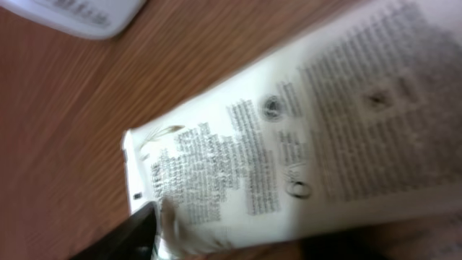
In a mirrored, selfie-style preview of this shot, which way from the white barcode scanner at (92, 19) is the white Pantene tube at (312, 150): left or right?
left

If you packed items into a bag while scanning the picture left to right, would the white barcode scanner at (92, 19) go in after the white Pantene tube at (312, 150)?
no

